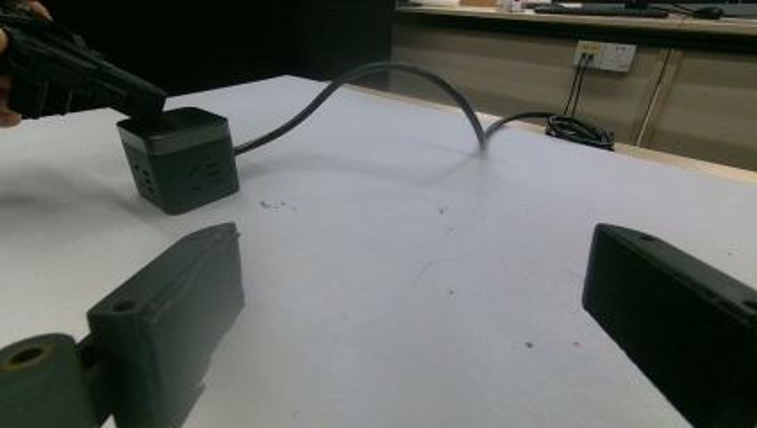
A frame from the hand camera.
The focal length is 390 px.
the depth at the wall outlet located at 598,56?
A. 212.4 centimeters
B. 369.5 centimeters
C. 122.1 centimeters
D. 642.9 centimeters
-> C.
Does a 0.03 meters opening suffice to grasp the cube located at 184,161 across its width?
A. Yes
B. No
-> B.
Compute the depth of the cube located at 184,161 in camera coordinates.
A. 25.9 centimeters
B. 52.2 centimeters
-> A.
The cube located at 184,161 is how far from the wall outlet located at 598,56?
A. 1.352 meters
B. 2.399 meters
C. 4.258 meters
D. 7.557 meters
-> A.
